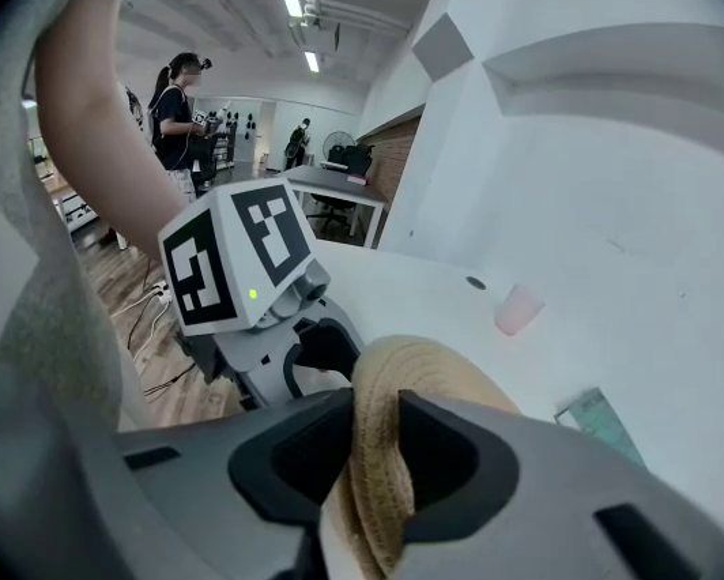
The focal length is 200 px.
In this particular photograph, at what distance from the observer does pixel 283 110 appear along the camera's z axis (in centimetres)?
445.6

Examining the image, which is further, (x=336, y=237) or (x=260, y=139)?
(x=260, y=139)

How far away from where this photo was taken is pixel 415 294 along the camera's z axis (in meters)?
0.434

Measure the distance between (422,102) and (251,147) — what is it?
21.083ft

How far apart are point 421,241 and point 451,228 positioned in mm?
145

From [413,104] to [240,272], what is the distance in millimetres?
1809

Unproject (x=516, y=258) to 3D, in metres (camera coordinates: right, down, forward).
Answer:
(0.466, -0.097, 0.521)

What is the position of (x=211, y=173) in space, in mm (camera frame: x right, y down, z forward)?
(-2495, -1894, 2694)

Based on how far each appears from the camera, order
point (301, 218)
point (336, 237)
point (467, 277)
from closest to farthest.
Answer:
point (301, 218) → point (467, 277) → point (336, 237)

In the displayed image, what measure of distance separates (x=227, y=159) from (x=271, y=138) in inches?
55.93

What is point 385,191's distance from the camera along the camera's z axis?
6.797 feet

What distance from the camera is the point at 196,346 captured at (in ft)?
0.347

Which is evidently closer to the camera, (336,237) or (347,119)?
(336,237)

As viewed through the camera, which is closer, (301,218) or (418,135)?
(301,218)

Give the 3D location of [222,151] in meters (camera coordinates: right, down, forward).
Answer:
(-3.668, -3.557, 4.168)

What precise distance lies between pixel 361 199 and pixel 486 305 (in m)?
1.184

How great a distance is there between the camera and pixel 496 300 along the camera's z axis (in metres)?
0.511

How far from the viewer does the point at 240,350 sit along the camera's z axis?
10.6 centimetres

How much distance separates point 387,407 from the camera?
10.2 cm

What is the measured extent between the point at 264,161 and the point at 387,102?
503.2 cm

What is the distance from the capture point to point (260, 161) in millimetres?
5436

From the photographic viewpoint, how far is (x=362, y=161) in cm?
242.5

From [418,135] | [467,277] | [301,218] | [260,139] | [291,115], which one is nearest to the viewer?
[301,218]
